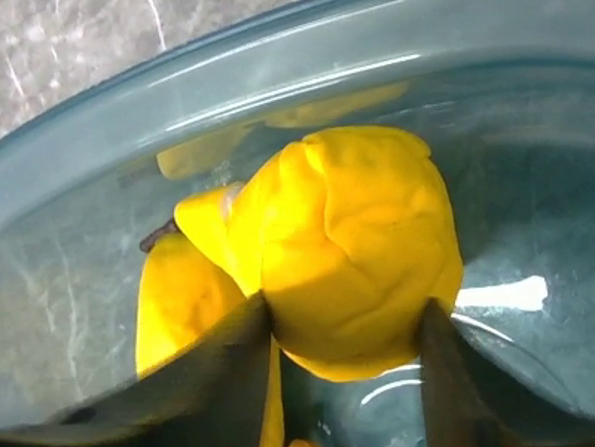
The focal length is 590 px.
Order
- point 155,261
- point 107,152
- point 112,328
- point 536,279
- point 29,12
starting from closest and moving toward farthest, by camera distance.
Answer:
point 107,152, point 536,279, point 155,261, point 29,12, point 112,328

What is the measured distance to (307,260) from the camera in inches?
4.99

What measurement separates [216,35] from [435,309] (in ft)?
0.238

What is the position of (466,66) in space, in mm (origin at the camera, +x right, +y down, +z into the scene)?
(27, -25, 91)

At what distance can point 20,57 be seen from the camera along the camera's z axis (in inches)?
9.38

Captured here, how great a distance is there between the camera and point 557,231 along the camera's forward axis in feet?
0.530

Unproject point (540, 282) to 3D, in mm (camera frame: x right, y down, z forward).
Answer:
(73, 18, 168)

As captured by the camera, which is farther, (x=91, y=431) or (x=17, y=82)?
(x=17, y=82)

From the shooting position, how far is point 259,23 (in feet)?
0.325

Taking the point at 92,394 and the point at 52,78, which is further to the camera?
the point at 92,394

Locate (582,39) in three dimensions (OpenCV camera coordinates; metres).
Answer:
(0.041, -0.027, 0.080)

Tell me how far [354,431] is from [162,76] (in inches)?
6.10

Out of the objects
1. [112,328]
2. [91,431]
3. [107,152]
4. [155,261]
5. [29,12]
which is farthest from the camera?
[112,328]

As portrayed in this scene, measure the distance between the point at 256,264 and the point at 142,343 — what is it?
0.226 feet

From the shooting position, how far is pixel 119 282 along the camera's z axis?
250 mm

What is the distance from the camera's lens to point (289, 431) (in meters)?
0.227

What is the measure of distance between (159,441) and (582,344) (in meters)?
0.141

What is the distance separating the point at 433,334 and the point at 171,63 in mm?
72

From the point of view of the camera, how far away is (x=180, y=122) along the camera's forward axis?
0.117 meters

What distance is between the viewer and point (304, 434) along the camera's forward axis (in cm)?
22.4

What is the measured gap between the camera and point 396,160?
0.127 meters

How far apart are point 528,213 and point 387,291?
0.063 m

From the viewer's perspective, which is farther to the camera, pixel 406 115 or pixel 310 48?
pixel 406 115
